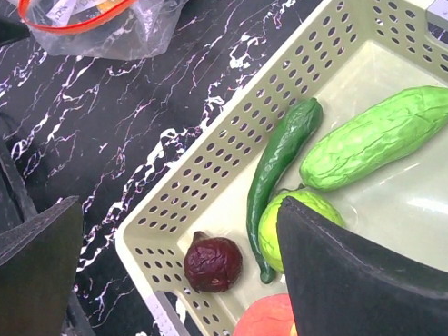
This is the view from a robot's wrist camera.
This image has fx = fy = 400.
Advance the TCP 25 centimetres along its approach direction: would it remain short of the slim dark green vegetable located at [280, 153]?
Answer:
No.
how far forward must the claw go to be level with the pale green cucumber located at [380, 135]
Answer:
11.0 centimetres.
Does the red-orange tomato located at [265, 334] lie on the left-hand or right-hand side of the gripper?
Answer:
Right.
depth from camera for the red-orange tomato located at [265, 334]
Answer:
27.3 centimetres.
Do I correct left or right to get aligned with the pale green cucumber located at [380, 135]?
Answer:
Right.
